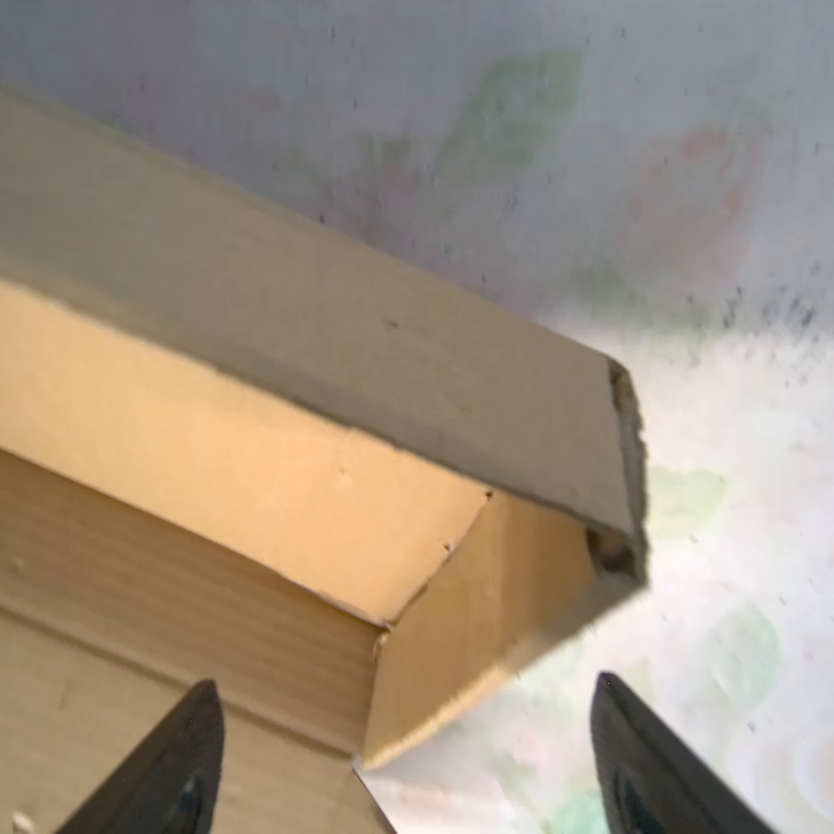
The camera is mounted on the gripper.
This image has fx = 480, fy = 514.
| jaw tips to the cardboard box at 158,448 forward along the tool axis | 9.2 centimeters |
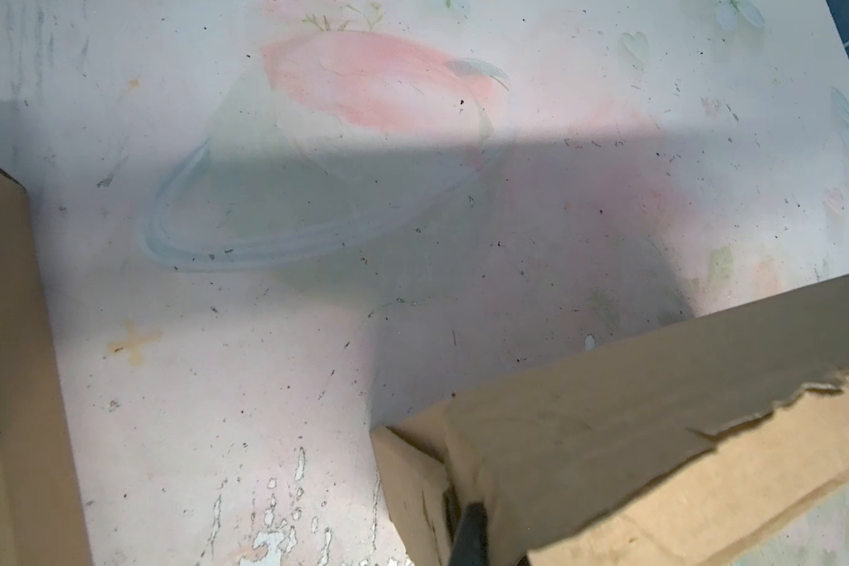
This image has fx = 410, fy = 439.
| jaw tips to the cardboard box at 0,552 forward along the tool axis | 3.3 centimeters |
